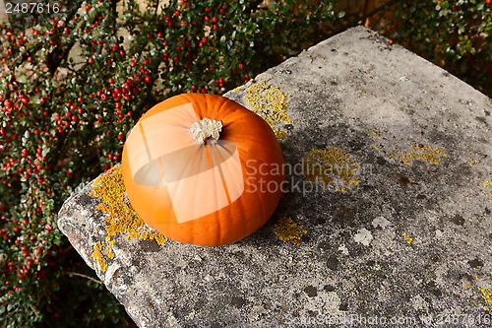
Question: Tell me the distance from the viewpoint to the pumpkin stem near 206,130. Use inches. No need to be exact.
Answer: I'd say 33 inches.

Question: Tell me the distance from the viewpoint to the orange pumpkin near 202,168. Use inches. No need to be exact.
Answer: I'd say 33 inches.

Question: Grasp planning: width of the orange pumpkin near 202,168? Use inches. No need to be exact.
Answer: 9 inches, roughly.

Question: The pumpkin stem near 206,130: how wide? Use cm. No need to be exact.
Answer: Best guess: 4 centimetres.

